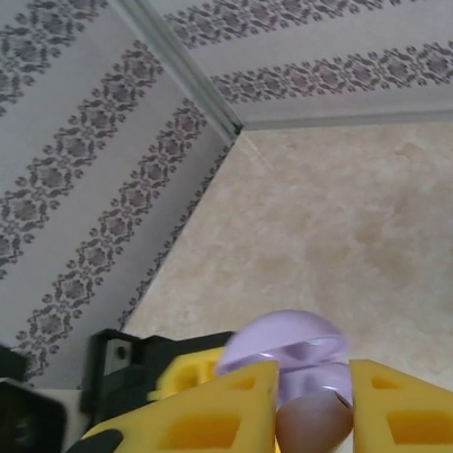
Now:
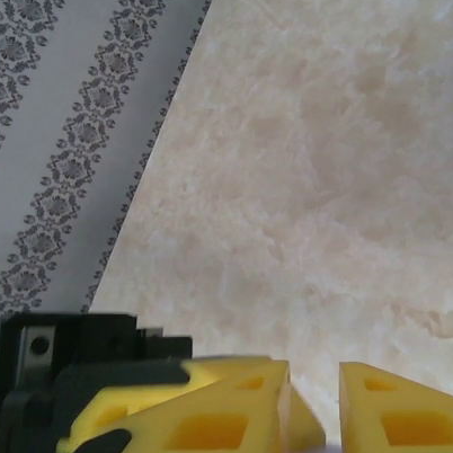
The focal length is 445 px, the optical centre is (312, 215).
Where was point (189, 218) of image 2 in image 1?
hidden
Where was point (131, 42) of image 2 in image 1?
[151, 182]
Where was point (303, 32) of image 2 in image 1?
[309, 189]
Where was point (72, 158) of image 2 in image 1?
[77, 278]
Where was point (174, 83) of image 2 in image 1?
[181, 220]
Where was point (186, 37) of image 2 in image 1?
[198, 183]
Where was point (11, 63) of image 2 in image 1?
[48, 189]
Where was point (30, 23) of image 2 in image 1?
[73, 158]
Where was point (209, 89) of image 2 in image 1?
[218, 228]
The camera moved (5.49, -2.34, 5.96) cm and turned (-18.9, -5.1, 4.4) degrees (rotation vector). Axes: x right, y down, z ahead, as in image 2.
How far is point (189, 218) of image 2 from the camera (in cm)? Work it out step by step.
Same point in image 1: hidden, so can't triangulate
Depth ≈ 59.6 cm
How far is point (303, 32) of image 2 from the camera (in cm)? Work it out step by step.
Same point in image 1: (309, 189)
Lens distortion: small
Without the rotation = (309, 189) rotated by (18.9, 5.1, -4.4) degrees = (342, 31)
Parallax in x = 342 - 303 = 39 px
Pixels from centre = 342 - 312 = 30 px
Depth = (focal length · move right - pixels from centre · move ahead) / parallax = (445 · 5.49 - 30 · 5.96) / 39 = (2443.05 - 178.8) / 39 = 2264.25 / 39 = 58.1 cm
